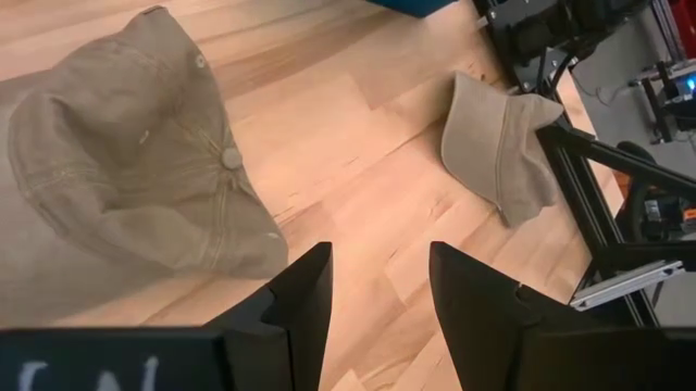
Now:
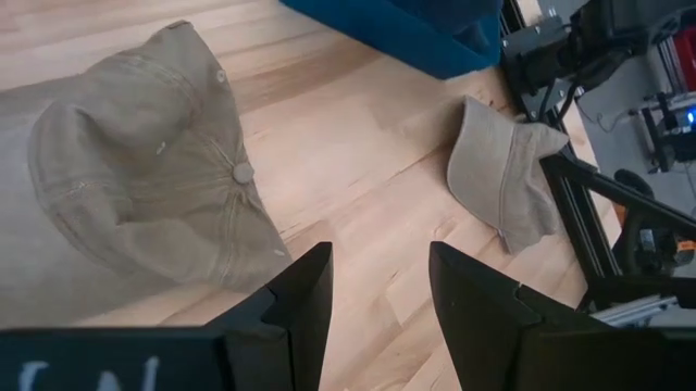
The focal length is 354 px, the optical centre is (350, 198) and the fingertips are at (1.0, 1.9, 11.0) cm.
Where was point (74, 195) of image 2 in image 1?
[56, 185]
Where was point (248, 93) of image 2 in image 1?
[232, 79]
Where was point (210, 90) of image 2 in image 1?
[190, 76]
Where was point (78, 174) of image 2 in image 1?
[59, 163]
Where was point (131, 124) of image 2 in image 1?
[110, 112]
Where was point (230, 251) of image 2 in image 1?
[221, 236]
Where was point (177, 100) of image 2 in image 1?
[157, 86]
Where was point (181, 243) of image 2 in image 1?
[170, 230]
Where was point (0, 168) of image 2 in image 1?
out of view
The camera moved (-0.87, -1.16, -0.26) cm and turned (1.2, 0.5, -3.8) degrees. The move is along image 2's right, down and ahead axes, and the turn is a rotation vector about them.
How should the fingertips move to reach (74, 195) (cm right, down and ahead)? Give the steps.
In image 1: (56, 185)
Lens distortion: small
Without the rotation = (56, 185) rotated by (-1.2, -0.5, 3.8) degrees = (52, 173)
Disparity in x = 52 - 74 = -22 px
Pixels from centre = 52 - 350 = -298 px
Depth = (focal length · move right - pixels from centre · move ahead) / disparity = (354 · (-0.87) - (-298) · (-0.26)) / (-22) = (-307.98 - 77.48) / (-22) = -385.46 / (-22) = 17.5 cm
Right of the camera ≈ -13.9 cm
Down from the camera ≈ -0.2 cm
From the fingertips = (right, down, depth) - fingertips = (-13.9, -0.2, 17.5) - (1.0, 1.9, 11.0) = (-14.9, -2.1, 6.5) cm
Would closing now pinch that exact spot? no
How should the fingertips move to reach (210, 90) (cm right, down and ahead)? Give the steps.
In image 1: (190, 76)
Lens distortion: small
Without the rotation = (190, 76) rotated by (-1.2, -0.5, 3.8) degrees = (196, 73)
Disparity in y = 73 - 90 = -17 px
Pixels from centre = 73 - 198 = -125 px
Depth = (focal length · move down - pixels from centre · move ahead) / disparity = (354 · (-1.16) - (-125) · (-0.26)) / (-17) = (-410.64 - 32.5) / (-17) = -443.14 / (-17) = 26.1 cm
Right of the camera ≈ -10.5 cm
Down from the camera ≈ -8.1 cm
From the fingertips = (right, down, depth) - fingertips = (-10.5, -8.1, 26.1) - (1.0, 1.9, 11.0) = (-11.5, -10.0, 15.1) cm
Would closing now pinch that exact spot? no
